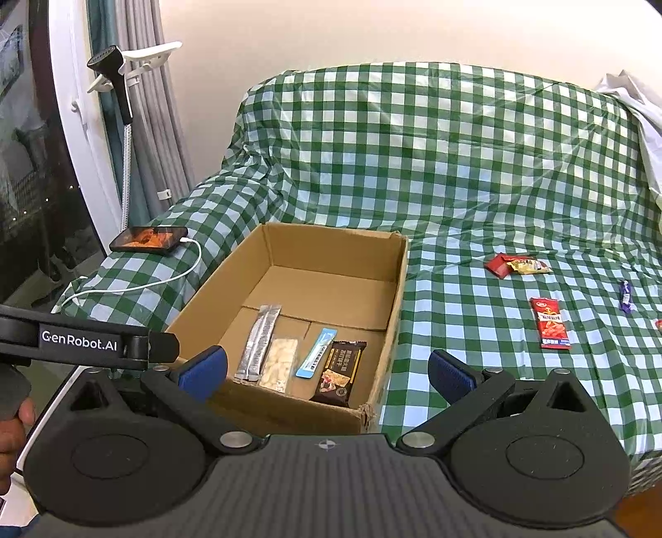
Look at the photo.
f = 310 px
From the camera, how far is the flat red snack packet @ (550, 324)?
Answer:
17.9 in
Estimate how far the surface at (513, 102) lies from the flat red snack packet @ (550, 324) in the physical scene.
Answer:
21.8 in
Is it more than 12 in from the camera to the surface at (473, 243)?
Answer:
yep
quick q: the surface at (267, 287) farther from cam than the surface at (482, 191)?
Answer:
nope
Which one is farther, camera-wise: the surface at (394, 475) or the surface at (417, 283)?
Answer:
the surface at (417, 283)
